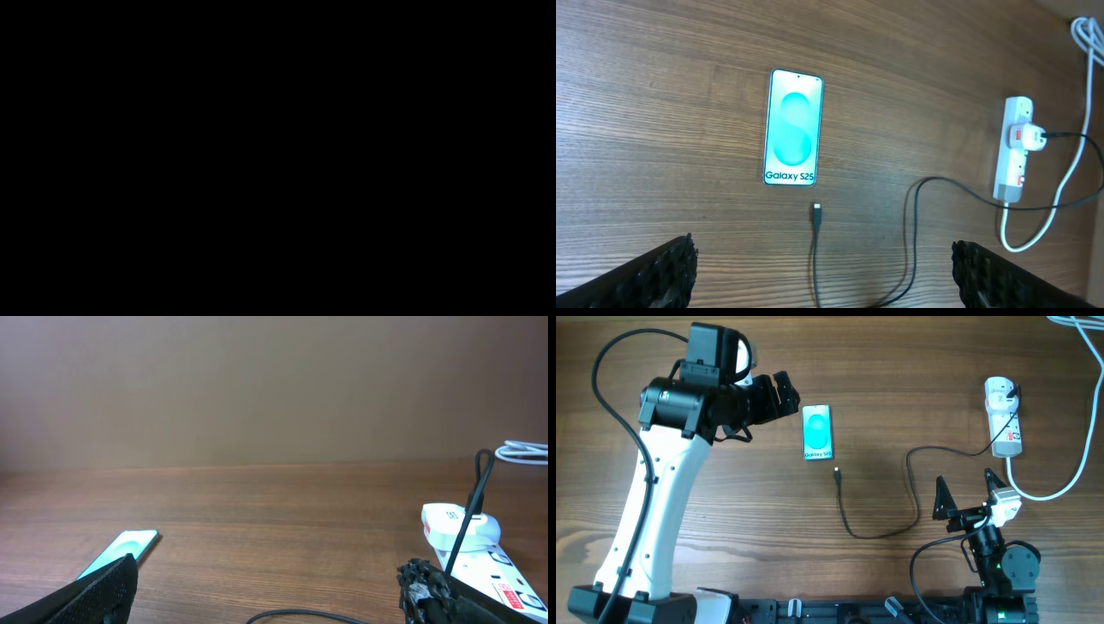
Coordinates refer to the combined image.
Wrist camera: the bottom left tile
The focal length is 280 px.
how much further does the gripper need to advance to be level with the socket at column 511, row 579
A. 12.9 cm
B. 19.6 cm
A
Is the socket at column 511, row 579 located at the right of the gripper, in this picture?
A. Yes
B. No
A
